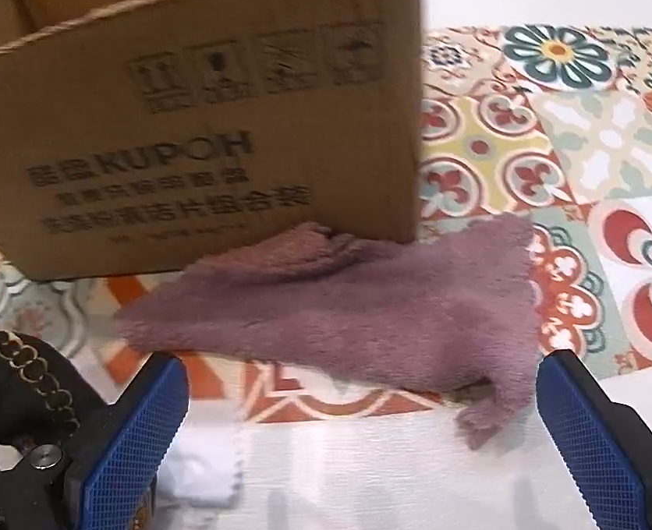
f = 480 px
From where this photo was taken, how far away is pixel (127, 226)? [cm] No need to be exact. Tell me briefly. Measured from the camera, pixel (127, 226) is 21 cm away.
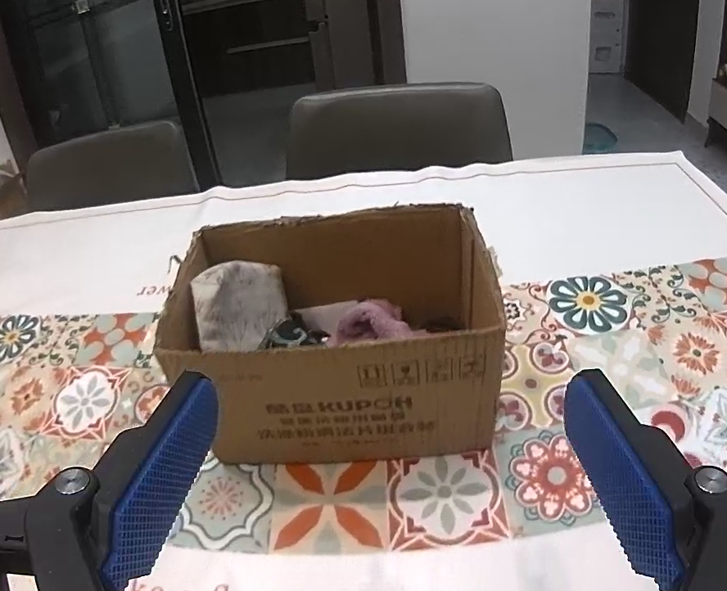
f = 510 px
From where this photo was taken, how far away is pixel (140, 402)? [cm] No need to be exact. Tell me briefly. Measured from the camera, pixel (140, 402) is 48 cm away.
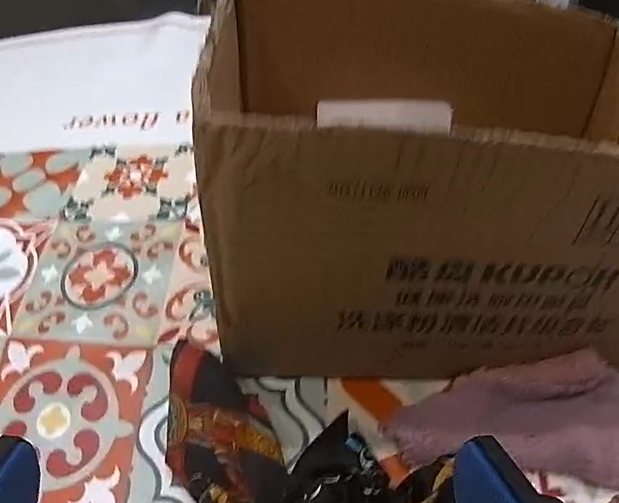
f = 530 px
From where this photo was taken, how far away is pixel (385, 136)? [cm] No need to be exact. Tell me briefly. Measured from the camera, pixel (385, 136) is 15 cm away.
